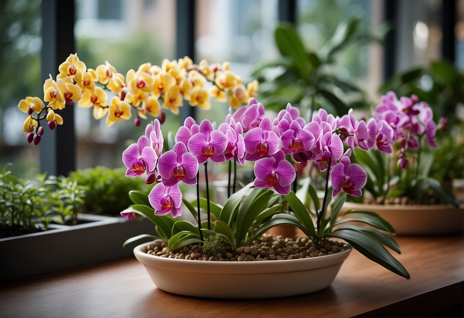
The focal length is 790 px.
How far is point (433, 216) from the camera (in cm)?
211.6
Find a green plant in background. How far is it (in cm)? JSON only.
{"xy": [311, 72], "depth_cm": 283.9}
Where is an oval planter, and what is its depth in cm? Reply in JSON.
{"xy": [241, 275], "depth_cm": 143.1}
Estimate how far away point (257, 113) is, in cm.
155.4
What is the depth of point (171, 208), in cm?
141.2
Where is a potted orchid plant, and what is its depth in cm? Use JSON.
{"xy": [246, 204], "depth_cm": 154.3}
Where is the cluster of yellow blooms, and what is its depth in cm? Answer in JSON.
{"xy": [132, 91], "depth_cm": 163.1}
